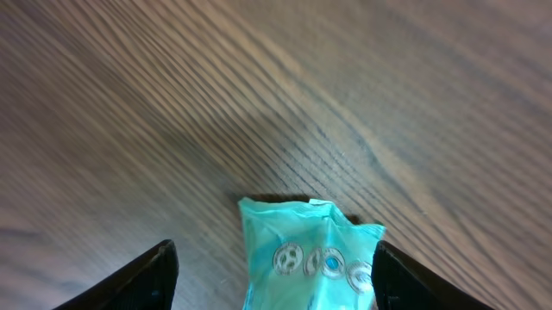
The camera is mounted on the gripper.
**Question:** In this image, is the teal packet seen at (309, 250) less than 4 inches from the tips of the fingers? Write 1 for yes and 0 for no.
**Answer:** 1

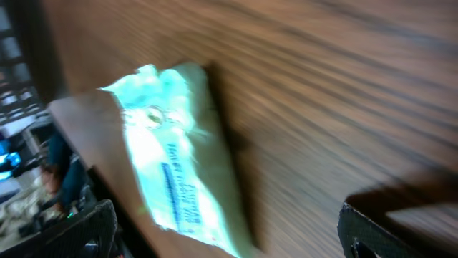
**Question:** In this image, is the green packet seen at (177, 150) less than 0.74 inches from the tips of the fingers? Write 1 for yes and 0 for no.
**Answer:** 0

